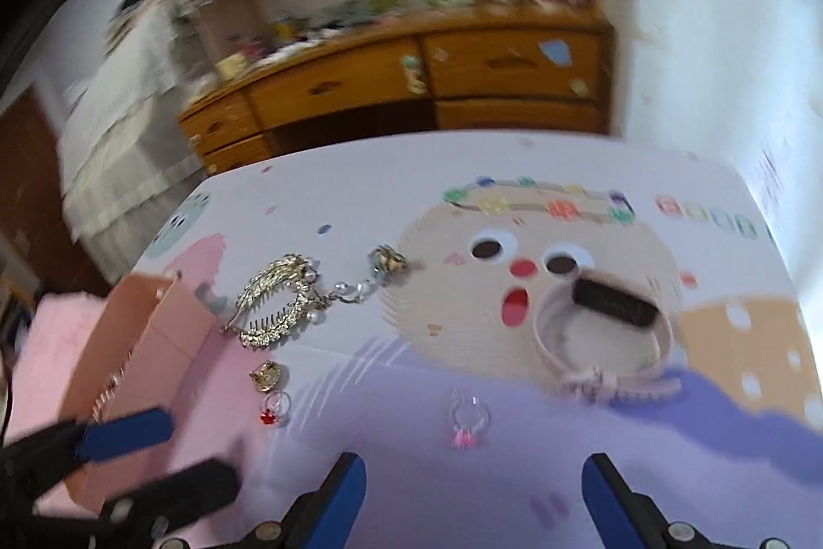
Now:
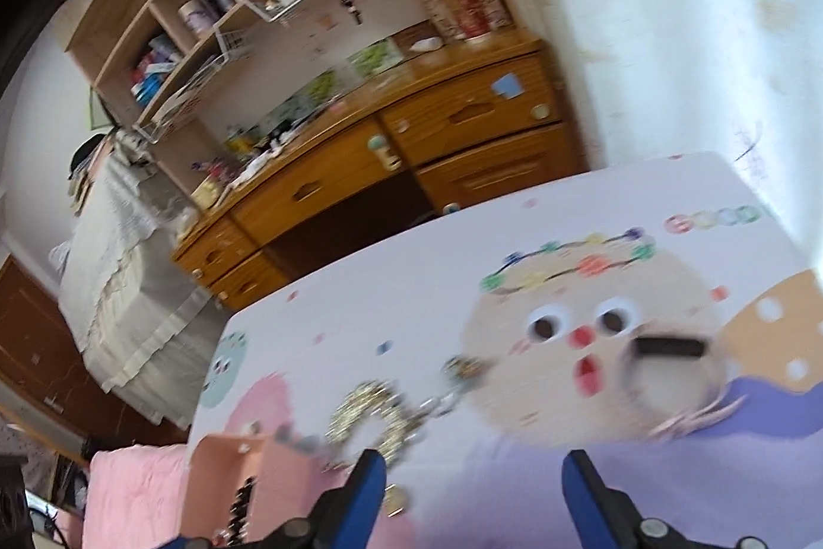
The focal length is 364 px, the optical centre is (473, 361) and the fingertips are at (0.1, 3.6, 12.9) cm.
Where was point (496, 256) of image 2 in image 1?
[468, 175]
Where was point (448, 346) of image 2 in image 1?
[384, 240]
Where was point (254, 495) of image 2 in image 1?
[145, 333]
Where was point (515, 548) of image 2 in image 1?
[370, 464]
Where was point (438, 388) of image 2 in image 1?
[357, 277]
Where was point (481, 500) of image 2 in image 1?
[354, 400]
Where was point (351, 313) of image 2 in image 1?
[310, 193]
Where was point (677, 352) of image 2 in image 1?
[622, 316]
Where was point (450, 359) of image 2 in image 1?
[379, 248]
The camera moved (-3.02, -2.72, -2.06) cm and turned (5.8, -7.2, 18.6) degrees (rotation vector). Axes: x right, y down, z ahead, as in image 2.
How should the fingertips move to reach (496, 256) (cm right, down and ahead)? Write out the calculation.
In image 1: (468, 175)
Lens distortion: too large to triangulate
Depth by eye: about 28.3 cm
Right of the camera: about 1.8 cm
Down from the camera: about -8.4 cm
From the fingertips = (right, down, depth) - fingertips = (1.8, -8.4, 28.3) - (0.1, 3.6, 12.9) = (1.7, -12.0, 15.4) cm
If I closed now, would that point be between the fingertips? no
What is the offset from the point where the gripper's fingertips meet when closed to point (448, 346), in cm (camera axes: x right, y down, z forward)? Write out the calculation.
In image 1: (384, 240)
Lens distortion: too large to triangulate
Depth by eye: about 25.6 cm
Right of the camera = (x - centre x) * depth / focal length = (448 - 473) * 25.6 / 364 = -1.8 cm
Down from the camera = (y - centre y) * depth / focal length = (346 - 361) * 25.6 / 364 = -1.1 cm
From the fingertips = (right, down, depth) - fingertips = (-1.8, -1.1, 25.6) - (0.1, 3.6, 12.9) = (-1.9, -4.7, 12.7) cm
If I closed now, would that point be between the fingertips? no
